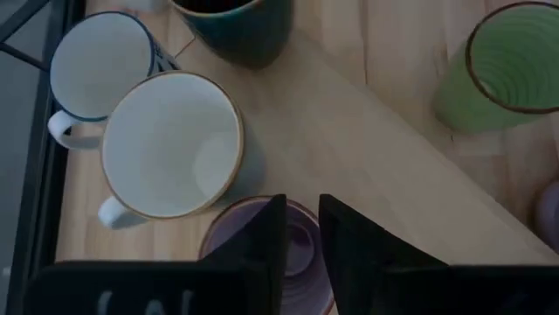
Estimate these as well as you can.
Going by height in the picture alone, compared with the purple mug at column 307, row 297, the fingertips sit higher.
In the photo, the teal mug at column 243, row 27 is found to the left of the gripper.
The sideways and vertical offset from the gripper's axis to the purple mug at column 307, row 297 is 0.6 cm to the right and 8.5 cm down.
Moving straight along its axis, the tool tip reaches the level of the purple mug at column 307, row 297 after 4.0 cm.
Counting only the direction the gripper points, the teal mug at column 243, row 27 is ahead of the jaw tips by 13.3 cm.
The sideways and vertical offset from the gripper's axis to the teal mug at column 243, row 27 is 3.9 cm to the left and 7.6 cm up.
